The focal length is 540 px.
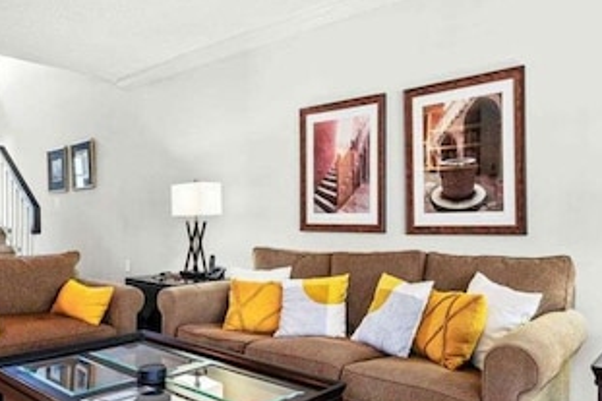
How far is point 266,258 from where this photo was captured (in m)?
3.46

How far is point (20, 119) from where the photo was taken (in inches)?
272

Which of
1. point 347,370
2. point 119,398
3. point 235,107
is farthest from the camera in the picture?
point 235,107

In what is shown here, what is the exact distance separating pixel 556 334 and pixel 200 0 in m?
2.81

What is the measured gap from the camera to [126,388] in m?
1.87

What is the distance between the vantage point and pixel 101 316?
306 cm

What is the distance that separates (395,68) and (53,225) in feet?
15.5

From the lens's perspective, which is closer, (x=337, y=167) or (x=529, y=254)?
(x=529, y=254)

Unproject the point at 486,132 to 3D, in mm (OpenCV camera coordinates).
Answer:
(969, -352, 2923)

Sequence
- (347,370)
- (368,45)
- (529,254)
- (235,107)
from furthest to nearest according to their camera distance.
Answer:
(235,107) → (368,45) → (529,254) → (347,370)

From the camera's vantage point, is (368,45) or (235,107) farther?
(235,107)

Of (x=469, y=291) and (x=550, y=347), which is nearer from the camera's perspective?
(x=550, y=347)

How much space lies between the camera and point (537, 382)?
5.89 ft

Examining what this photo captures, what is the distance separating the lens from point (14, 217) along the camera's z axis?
644 cm

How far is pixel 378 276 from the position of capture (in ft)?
9.55

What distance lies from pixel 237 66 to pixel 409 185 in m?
1.78

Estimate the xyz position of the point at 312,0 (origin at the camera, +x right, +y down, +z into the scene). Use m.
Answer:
(0.06, -1.26, 3.49)

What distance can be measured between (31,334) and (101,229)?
300 cm

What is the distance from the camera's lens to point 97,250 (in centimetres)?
558

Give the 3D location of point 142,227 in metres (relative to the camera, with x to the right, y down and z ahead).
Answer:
(-1.51, 0.26, 5.01)

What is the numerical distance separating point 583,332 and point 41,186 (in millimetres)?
6107

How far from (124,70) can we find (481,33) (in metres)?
3.32

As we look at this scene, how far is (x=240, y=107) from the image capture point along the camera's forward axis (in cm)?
415
